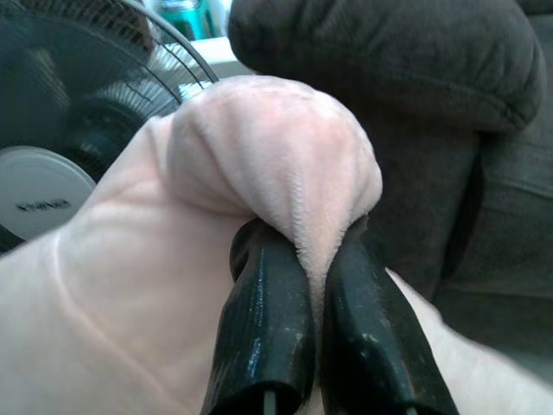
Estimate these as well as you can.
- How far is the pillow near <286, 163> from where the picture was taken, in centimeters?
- That's 7 centimeters.
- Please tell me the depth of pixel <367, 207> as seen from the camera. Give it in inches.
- Pixel <367, 207> sits about 3 inches away.
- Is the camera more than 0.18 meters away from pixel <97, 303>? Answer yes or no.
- No
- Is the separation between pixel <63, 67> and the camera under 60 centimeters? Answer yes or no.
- Yes
